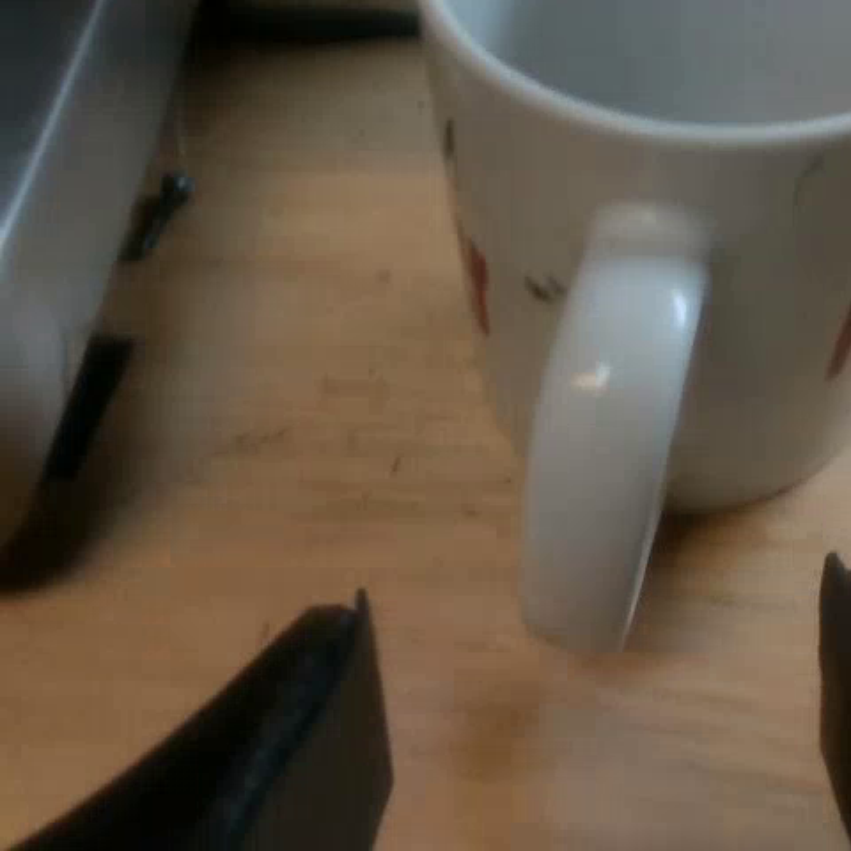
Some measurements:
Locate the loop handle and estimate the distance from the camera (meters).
(603, 444), 0.127 m
